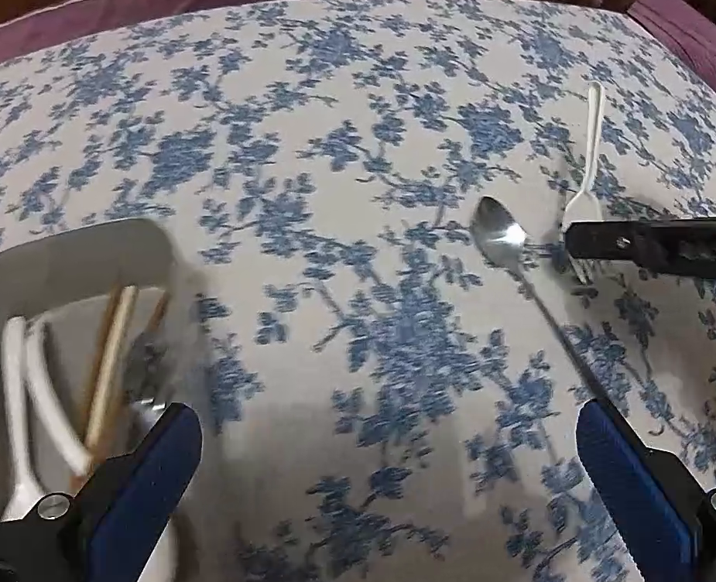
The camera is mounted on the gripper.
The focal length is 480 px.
Depth comparison of the spot at pixel 83,73 and the spot at pixel 179,131: the farther is the spot at pixel 83,73.
Measured from the camera, the spot at pixel 222,151 is 12.4 inches away.
Between the spot at pixel 700,133 and the spot at pixel 227,190, the object deeper in the scene is the spot at pixel 700,133.
Of the spot at pixel 506,31 and the spot at pixel 405,401, the one sitting further away is the spot at pixel 506,31.
Taking depth into account, the spot at pixel 405,401 and the spot at pixel 227,190 are 6.8 inches apart.
